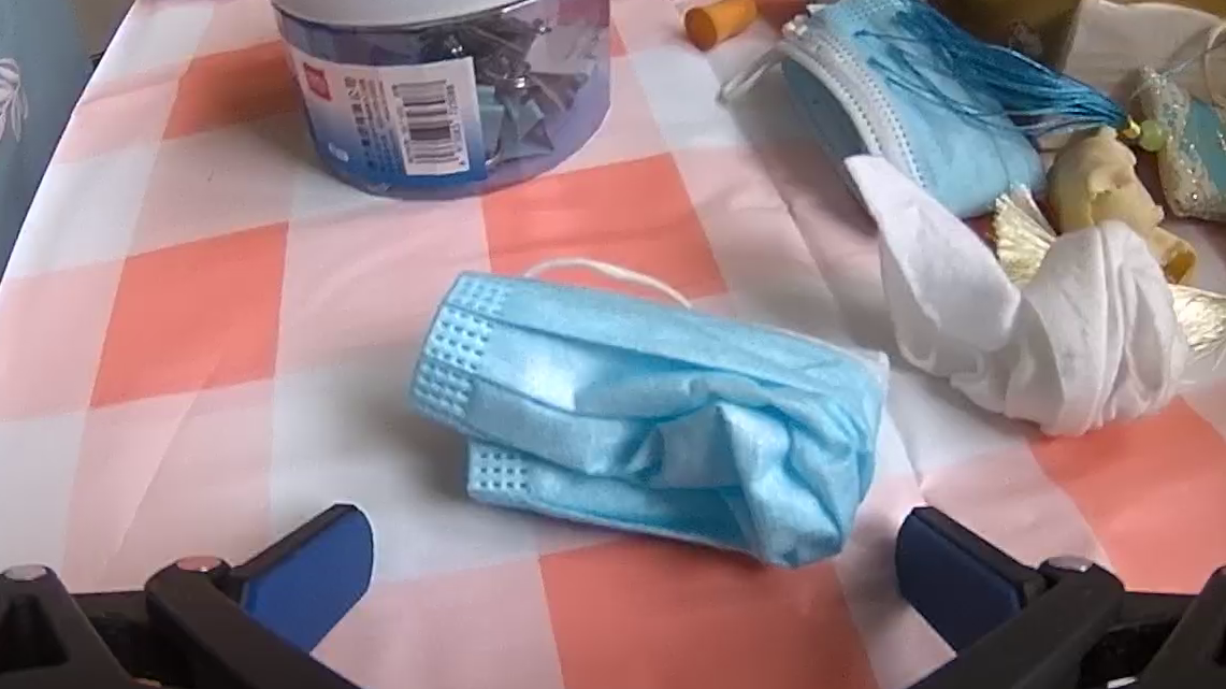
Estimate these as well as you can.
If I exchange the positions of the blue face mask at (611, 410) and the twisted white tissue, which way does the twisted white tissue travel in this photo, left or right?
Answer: left
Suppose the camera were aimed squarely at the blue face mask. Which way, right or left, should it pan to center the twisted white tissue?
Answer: right
